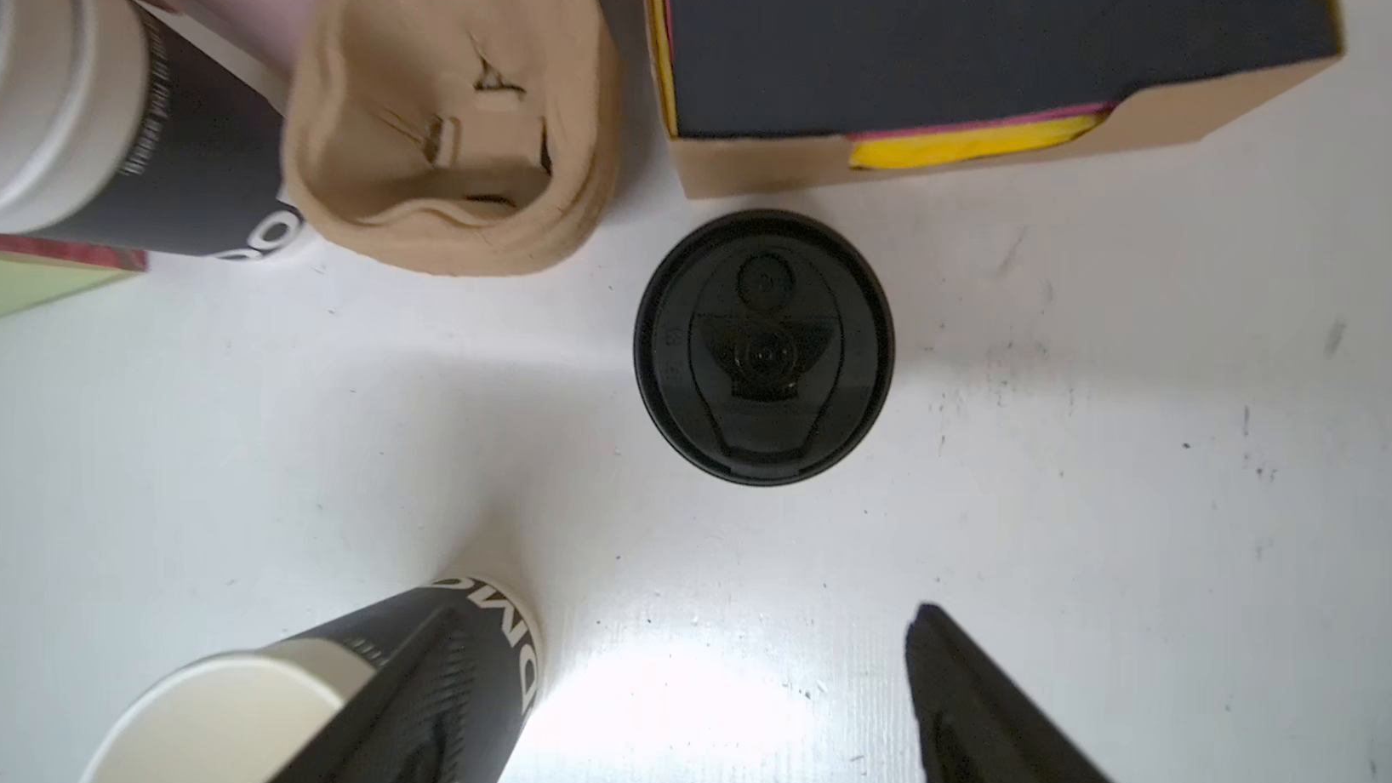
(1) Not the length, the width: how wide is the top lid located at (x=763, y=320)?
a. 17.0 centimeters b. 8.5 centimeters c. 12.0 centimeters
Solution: b
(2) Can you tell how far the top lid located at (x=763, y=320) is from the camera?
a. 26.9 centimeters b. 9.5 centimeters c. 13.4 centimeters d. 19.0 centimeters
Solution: d
